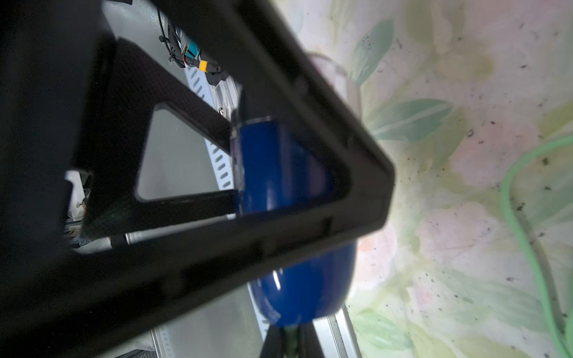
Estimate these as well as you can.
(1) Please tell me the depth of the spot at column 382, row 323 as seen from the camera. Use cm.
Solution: The camera is 18.3 cm from the spot at column 382, row 323.
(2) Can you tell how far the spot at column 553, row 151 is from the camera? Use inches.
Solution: About 4.5 in from the camera.
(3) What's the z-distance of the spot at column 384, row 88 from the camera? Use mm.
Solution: About 162 mm.
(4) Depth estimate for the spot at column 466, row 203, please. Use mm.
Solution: Roughly 138 mm from the viewpoint.
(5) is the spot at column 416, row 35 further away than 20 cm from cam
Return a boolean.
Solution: False
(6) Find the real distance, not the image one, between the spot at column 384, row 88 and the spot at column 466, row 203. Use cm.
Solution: Straight line: 8.7 cm.
